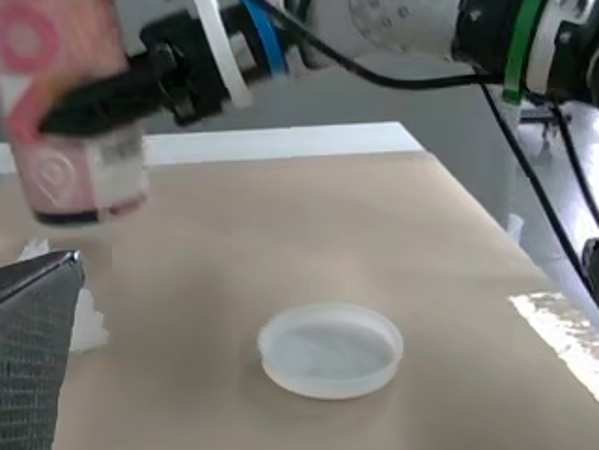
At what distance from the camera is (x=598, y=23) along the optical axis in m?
0.34

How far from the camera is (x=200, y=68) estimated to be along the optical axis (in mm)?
393

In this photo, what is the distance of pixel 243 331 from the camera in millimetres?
374

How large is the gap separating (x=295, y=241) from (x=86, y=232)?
0.14 meters

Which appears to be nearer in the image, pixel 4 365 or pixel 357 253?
pixel 4 365

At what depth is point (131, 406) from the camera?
1.055 feet

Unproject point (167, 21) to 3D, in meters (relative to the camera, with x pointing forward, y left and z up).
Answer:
(0.396, 0.072, 0.111)

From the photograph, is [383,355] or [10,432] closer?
[10,432]

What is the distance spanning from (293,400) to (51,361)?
246 mm

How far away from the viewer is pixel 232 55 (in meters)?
0.39

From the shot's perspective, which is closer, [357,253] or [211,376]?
[211,376]

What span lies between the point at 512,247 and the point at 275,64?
18.8 cm

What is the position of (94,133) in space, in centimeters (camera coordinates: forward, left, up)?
(40.6, 11.4, 5.1)

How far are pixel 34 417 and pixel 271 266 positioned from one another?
1.176 ft

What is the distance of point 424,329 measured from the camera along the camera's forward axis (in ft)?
1.23

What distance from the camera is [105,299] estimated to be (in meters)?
0.40

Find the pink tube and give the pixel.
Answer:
[55,19]

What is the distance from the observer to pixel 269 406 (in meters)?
0.32
